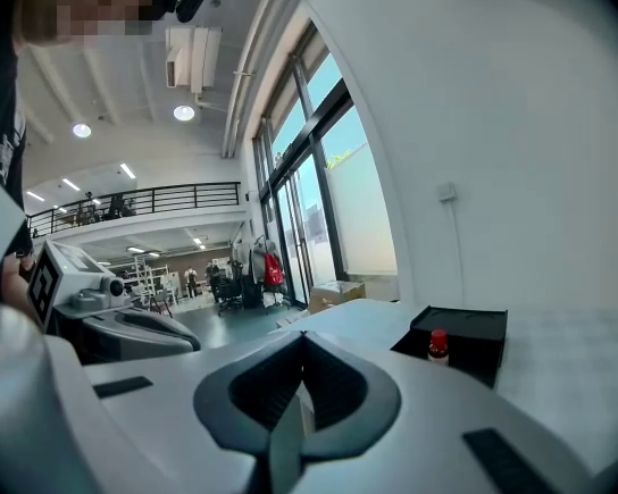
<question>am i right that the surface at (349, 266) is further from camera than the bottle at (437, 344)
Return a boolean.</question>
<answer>True</answer>
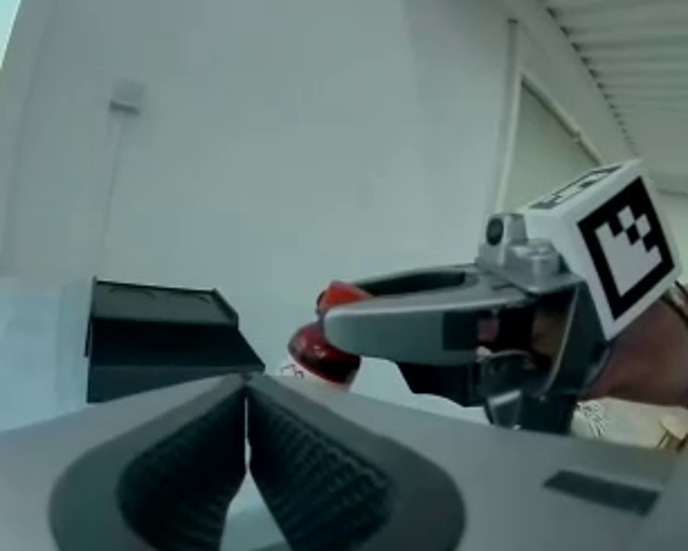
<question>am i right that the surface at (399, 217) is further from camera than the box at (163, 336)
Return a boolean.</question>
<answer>True</answer>
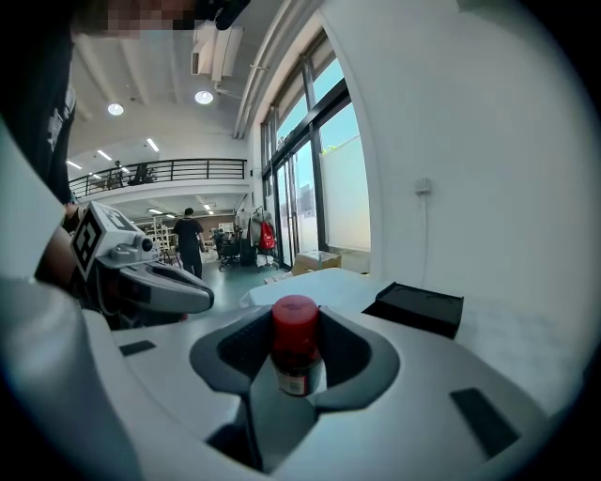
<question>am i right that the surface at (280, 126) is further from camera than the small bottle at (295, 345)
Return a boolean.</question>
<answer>True</answer>
